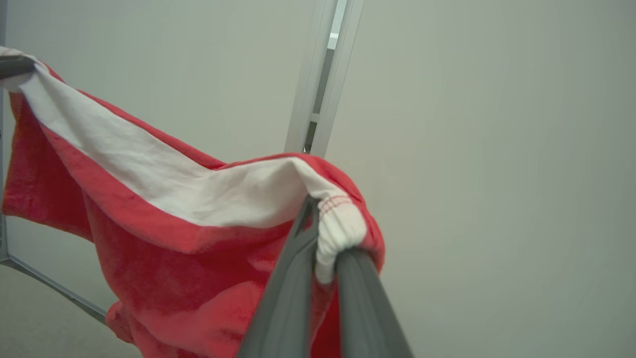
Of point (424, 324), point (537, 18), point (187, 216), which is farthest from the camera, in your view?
point (424, 324)

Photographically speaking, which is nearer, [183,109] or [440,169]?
[440,169]

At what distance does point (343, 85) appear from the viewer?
47.4 cm

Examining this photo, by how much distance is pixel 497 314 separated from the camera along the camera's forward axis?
0.455 m

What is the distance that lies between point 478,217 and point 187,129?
2.014 feet

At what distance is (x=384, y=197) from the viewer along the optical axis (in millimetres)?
483

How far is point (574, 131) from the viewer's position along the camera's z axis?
15.70 inches

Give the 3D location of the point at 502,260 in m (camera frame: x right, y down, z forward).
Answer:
(0.334, 0.147, 0.446)

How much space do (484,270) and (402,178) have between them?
0.224 metres

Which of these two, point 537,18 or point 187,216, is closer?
point 187,216

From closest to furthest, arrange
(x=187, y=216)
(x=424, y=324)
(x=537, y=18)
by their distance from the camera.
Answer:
1. (x=187, y=216)
2. (x=537, y=18)
3. (x=424, y=324)

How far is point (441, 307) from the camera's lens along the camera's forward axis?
0.477 metres

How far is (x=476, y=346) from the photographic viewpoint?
1.535 feet

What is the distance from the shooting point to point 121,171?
16.7cm

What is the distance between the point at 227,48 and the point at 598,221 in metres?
0.750

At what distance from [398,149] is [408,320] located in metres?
0.338

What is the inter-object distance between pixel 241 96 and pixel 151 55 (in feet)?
0.738

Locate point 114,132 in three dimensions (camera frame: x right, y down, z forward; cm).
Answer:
(-14.4, -3.3, 17.3)

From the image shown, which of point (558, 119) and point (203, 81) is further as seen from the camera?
point (203, 81)

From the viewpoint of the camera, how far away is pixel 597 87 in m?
0.383

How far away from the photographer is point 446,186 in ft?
1.492

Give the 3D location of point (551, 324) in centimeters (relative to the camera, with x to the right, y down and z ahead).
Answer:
(42.3, 26.3, 43.3)

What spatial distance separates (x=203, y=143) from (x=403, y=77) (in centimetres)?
42.9
